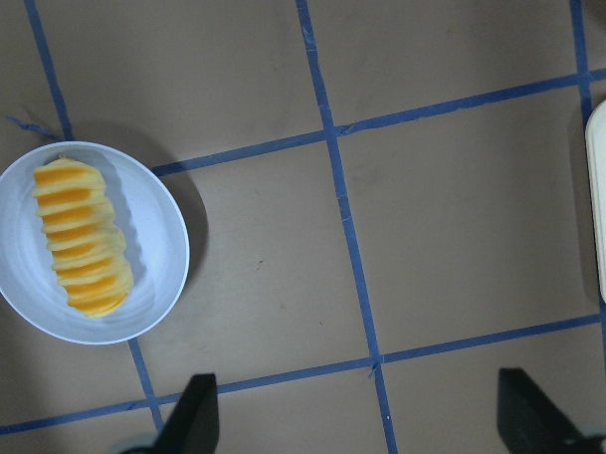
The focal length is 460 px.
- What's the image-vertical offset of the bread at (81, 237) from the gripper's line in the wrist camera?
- Up: 0.8 centimeters.
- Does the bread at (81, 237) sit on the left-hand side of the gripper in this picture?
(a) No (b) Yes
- b
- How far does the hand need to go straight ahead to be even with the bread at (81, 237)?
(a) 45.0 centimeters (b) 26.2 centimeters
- b
